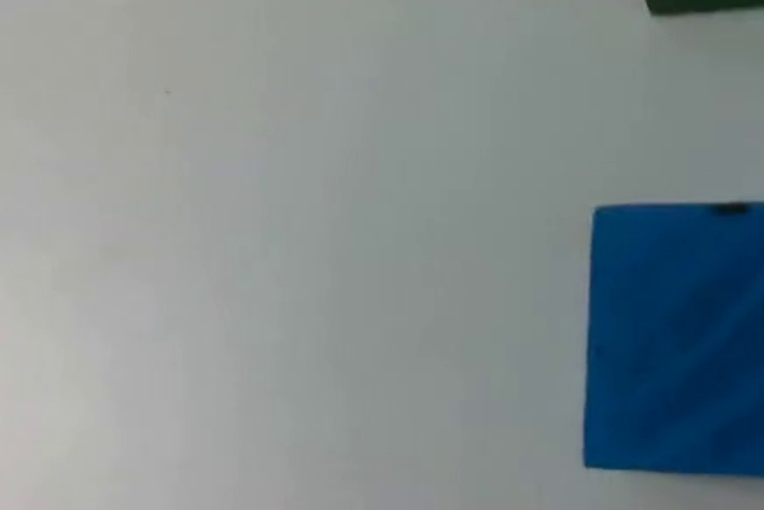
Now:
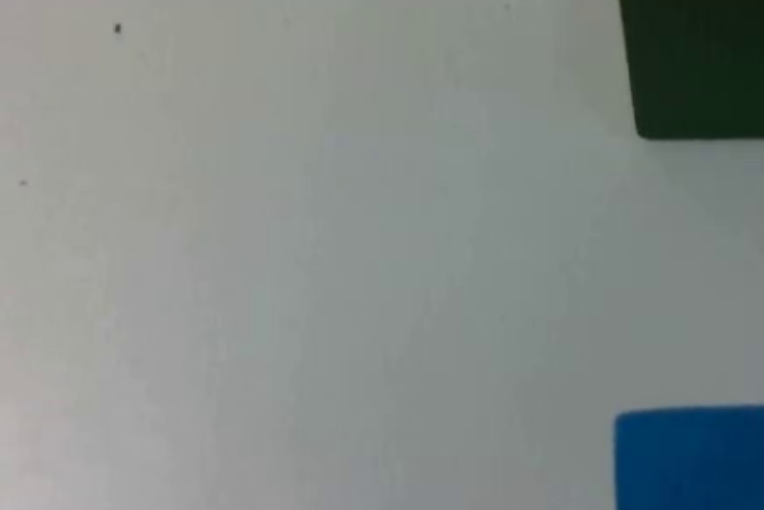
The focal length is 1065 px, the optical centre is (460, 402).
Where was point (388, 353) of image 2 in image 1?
[457, 204]
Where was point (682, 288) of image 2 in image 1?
[686, 136]
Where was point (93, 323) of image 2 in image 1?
[224, 195]
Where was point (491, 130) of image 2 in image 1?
[529, 15]
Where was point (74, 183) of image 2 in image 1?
[196, 81]
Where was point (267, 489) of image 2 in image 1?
[371, 316]
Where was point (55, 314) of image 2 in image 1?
[193, 190]
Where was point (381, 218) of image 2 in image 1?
[444, 94]
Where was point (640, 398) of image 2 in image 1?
hidden
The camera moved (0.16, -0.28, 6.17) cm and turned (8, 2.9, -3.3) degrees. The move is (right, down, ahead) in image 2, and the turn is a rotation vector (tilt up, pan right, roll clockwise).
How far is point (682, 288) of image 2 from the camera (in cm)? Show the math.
Same point in image 1: (686, 136)
Lens distortion: small
With the camera's turn undone = (686, 136) rotated by (-8, -2.9, 3.3) degrees = (636, 303)
Disparity in x = 636 - 682 = -46 px
Pixels from centre = 636 - 460 = 176 px
Depth = (focal length * move right - pixels from centre * move ahead) / disparity = (1065 * 0.16 - 176 * 6.17) / (-46) = (170.4 - 1085.92) / (-46) = -915.52 / (-46) = 19.9 cm
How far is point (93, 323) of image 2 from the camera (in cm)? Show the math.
Same point in image 1: (224, 195)
Lens distortion: small
With the camera's turn undone = (224, 195) rotated by (-8, -2.9, 3.3) degrees = (180, 330)
Disparity in x = 180 - 93 = 87 px
Pixels from centre = 180 - 460 = -280 px
Depth = (focal length * move right - pixels from centre * move ahead) / disparity = (1065 * 0.16 - (-280) * 6.17) / 87 = (170.4 - (-1727.6)) / 87 = 1898 / 87 = 21.8 cm
